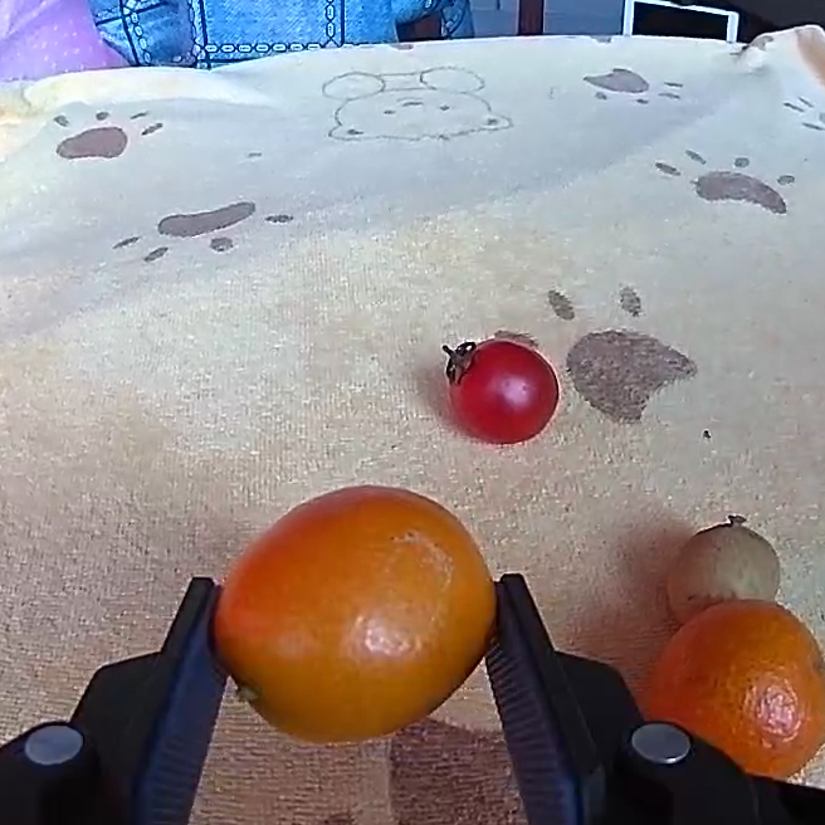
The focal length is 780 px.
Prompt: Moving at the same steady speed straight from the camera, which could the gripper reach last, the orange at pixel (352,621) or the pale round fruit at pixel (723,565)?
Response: the pale round fruit

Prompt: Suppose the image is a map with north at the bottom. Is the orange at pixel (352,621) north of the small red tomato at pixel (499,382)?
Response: yes

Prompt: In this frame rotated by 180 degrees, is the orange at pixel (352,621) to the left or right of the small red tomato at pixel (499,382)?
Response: right

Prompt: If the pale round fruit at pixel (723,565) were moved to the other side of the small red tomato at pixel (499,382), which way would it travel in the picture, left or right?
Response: left

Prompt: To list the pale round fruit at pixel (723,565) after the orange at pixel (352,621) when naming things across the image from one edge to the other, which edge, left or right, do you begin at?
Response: left

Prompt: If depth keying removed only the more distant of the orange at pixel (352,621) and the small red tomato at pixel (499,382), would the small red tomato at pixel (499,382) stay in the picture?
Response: no

